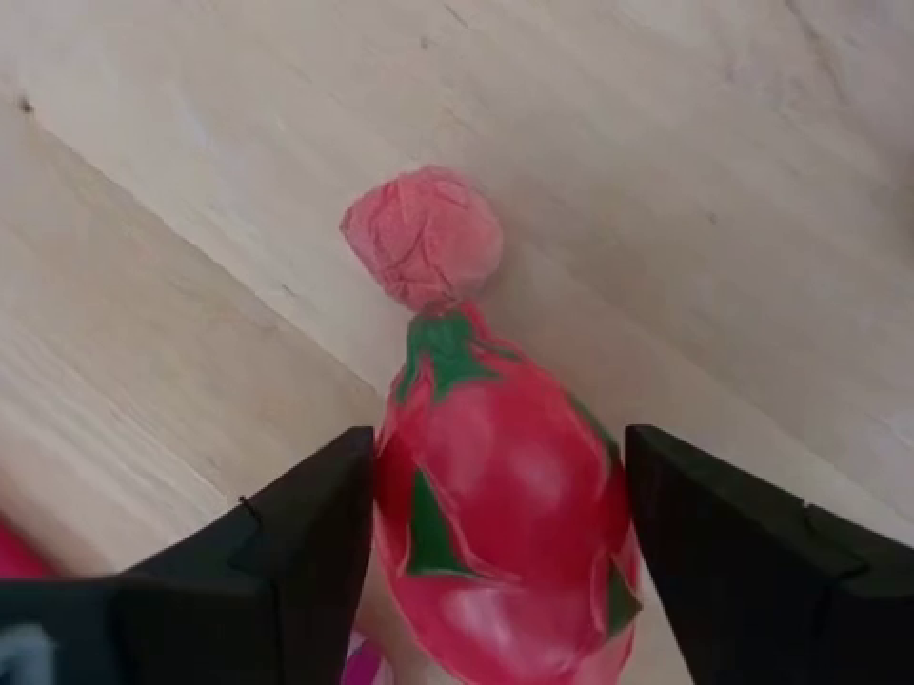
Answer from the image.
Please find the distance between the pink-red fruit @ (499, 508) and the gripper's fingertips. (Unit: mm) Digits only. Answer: 22
